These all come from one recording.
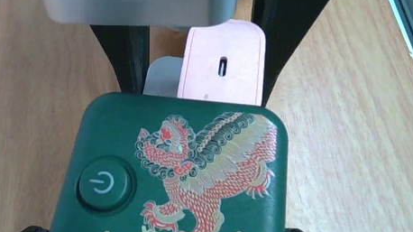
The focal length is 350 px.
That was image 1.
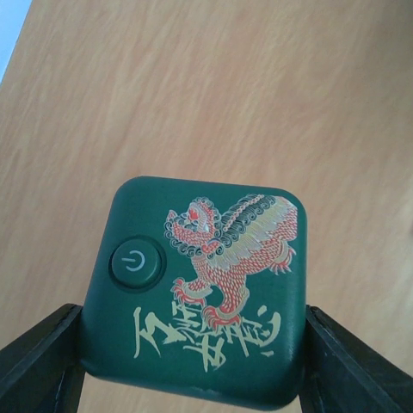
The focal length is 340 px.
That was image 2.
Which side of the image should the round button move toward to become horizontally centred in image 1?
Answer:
right
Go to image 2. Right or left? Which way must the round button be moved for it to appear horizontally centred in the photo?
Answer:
right
